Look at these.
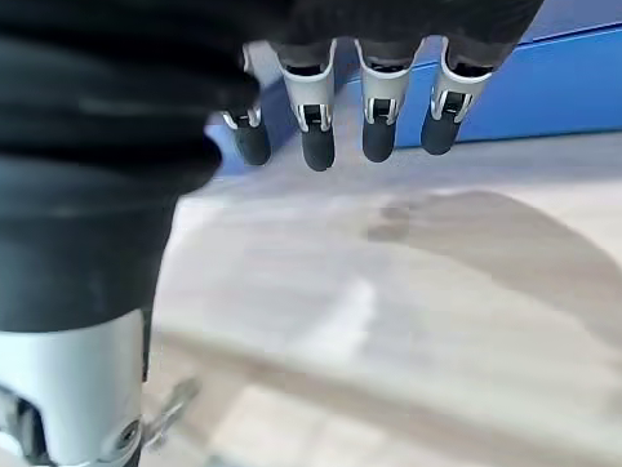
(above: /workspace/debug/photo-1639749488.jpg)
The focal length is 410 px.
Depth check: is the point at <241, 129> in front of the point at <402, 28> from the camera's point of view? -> no
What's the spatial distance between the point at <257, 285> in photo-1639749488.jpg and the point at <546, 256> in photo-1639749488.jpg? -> That's roughly 6.0in.
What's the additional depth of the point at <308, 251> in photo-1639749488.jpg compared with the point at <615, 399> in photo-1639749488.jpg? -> 4.5in more distance.
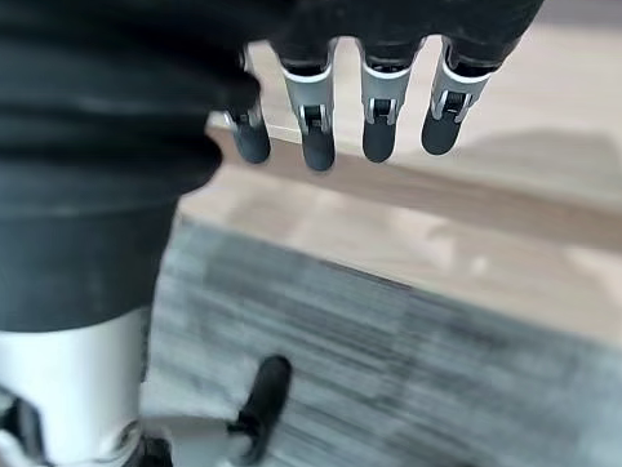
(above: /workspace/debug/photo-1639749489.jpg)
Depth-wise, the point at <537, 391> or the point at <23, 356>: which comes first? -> Looks like the point at <23, 356>.
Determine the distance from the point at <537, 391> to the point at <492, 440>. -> Somewhere around 3.9in.
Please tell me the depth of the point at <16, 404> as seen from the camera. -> It's 5.9in away.
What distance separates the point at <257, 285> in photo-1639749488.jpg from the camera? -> That's 9.6in.
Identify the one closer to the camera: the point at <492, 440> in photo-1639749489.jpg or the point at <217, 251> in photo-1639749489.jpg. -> The closer one is the point at <492, 440> in photo-1639749489.jpg.
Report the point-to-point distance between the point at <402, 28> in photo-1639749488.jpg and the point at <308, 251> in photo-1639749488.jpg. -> Looks like 6.9in.
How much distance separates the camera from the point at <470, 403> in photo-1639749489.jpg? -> Approximately 24.2in.
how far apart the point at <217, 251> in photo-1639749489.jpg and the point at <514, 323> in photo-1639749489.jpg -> Looks like 21.8in.
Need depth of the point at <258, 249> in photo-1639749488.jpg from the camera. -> It's roughly 10.6in from the lens.
